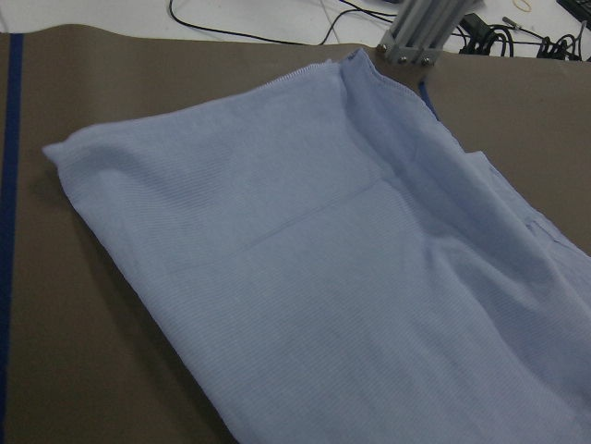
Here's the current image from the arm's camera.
**What is the distance between the camera and the surface at [410, 364]?
[A] 310 mm
[B] 186 mm
[C] 517 mm**
A

**What is the distance between the camera and the surface at [182, 394]?
[A] 265 mm
[B] 145 mm**
A

**What is the distance between the camera and the surface at [368, 153]?
[A] 761 mm
[B] 413 mm**
B

**What is the distance between the camera and the surface at [7, 407]?
[A] 238 mm
[B] 126 mm**
A

**What is the distance between the camera and the surface at [542, 88]?
[A] 560 mm
[B] 1137 mm**
A

**What is the distance between the camera and the surface at [538, 148]?
[A] 492 mm
[B] 289 mm
[C] 170 mm**
A

**Can you estimate how far the surface at [368, 153] is from the surface at [298, 129]?
[A] 71 mm
[B] 43 mm**
A

**800 mm: is the surface at [298, 129] farther than that from the camera?
[A] No
[B] Yes**
A

